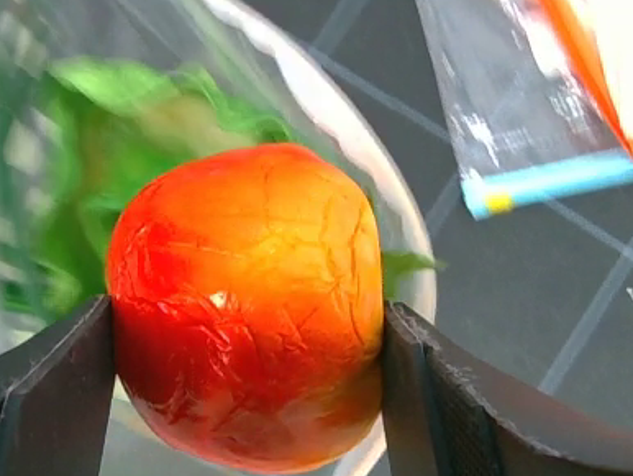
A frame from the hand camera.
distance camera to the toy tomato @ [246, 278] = 4.8 in
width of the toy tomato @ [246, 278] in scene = 2.2 in
